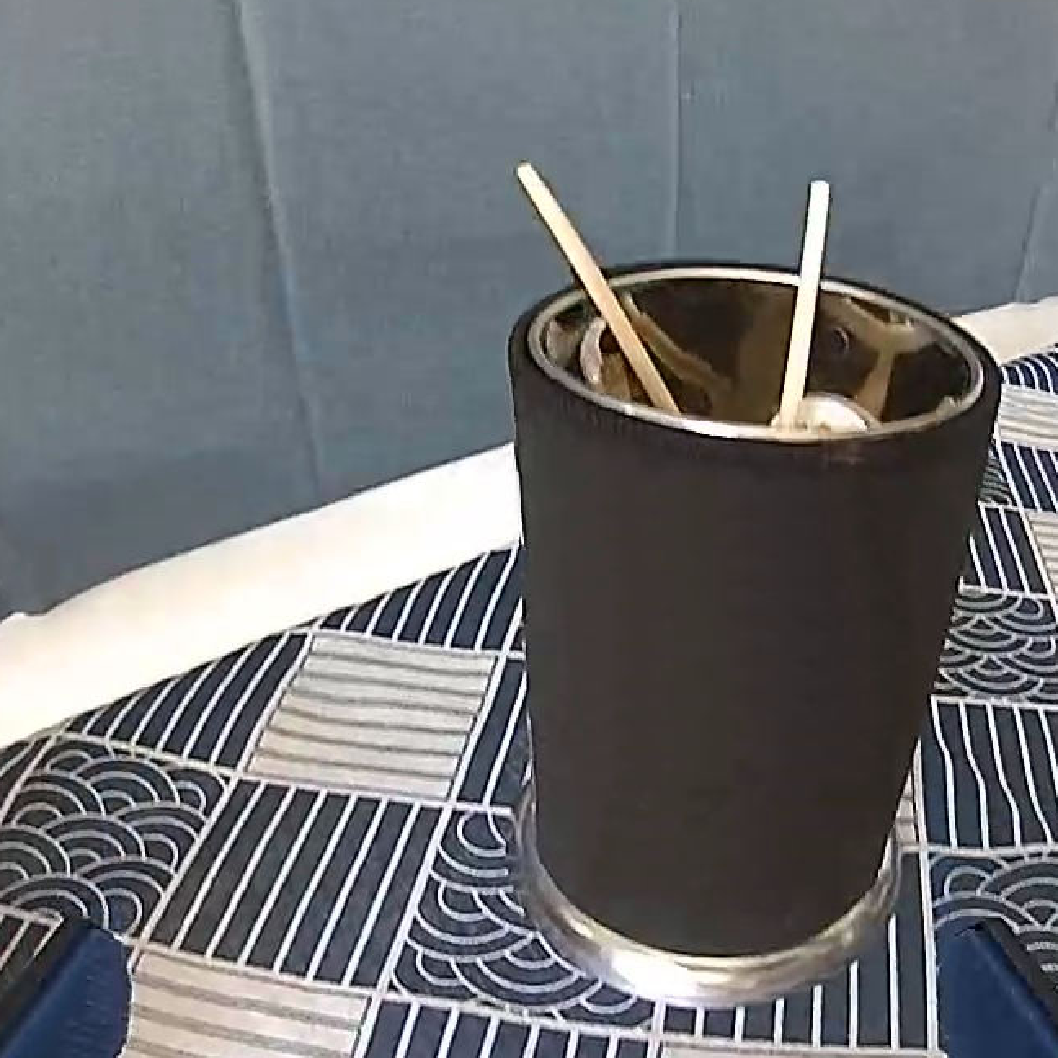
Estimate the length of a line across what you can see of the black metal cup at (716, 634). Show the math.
Physical size ≈ 9.5 cm
Endpoints: (524, 634), (944, 634)
Size in the image = 944 − 524 = 420 px
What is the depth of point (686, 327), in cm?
24.8
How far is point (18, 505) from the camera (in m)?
0.373
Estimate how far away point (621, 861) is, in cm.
24.7
